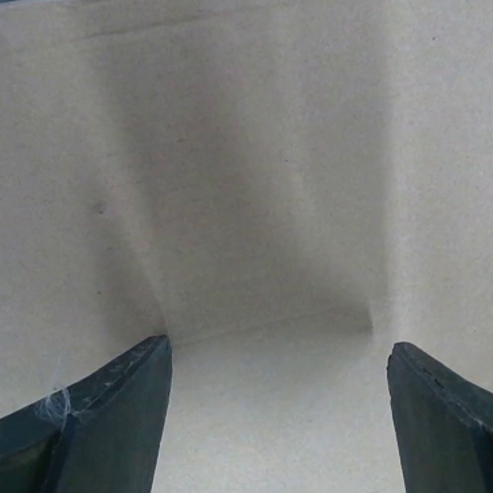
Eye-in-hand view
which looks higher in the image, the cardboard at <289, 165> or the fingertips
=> the cardboard at <289, 165>
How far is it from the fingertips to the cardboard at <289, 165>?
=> 5 cm
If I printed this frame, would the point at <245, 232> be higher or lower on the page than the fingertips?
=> higher
